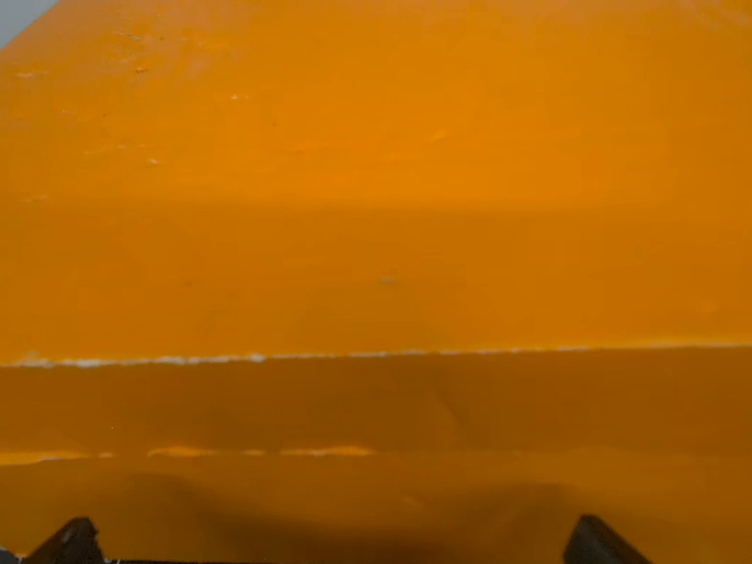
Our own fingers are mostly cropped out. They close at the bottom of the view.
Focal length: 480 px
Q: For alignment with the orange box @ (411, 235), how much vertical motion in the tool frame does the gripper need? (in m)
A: A correction of 0.054 metres up.
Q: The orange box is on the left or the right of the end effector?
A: Looks like right.
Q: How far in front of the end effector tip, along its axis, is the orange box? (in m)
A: Something like 0.020 metres.
